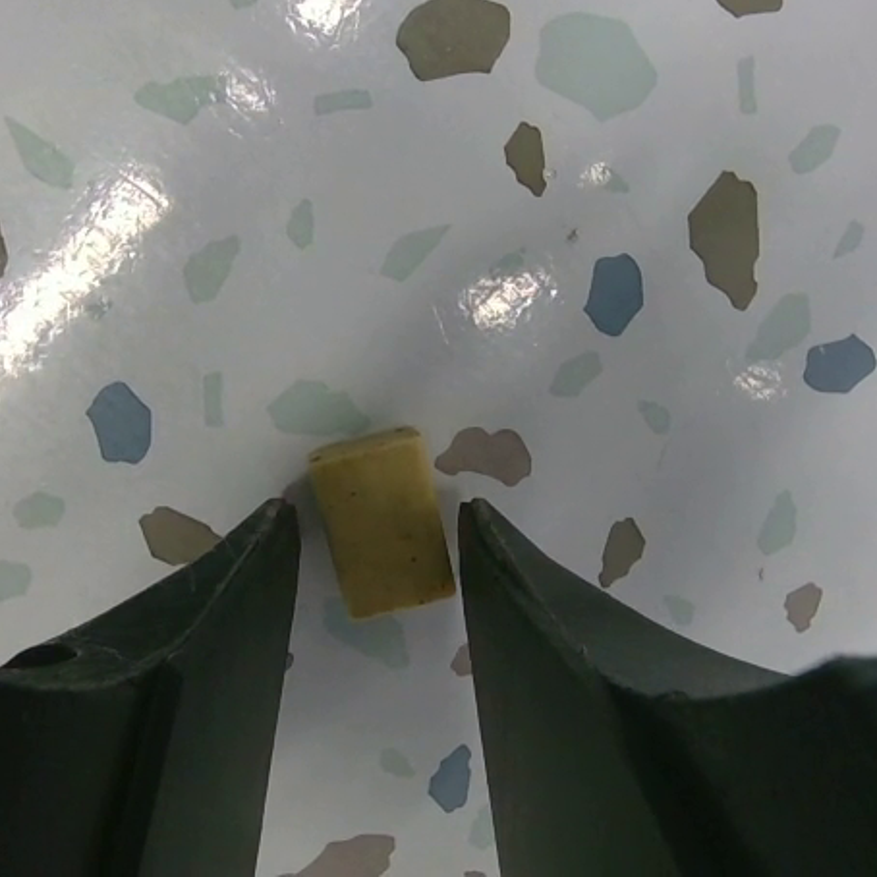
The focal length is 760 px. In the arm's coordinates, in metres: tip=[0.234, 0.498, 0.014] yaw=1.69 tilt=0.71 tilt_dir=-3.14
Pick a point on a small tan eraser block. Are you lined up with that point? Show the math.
Small tan eraser block: pixel (377, 522)
Going straight down, the gripper lands at: (371, 516)
Gap right in the image: about 0.001 m
Gap up in the image: about 0.001 m
Image right, in the arm's axes = (cos(yaw), sin(yaw)) = (cos(1.69), sin(1.69)) = (-0.119, 0.993)
Image up, in the arm's axes = (-sin(yaw), cos(yaw)) = (-0.993, -0.119)
Move = gap right * image right + gap up * image up = 0.001 * (-0.119, 0.993) + 0.001 * (-0.993, -0.119) = (-0.001, 0.001) m
Goal = tip + move = (0.234, 0.498) + (-0.001, 0.001) = (0.233, 0.499) m
Distance to move = sqrt((-0.001)^2 + 0.001^2) = 0.001 m
Lined up (within 0.02 m)? 0.001 < 0.02, so yes
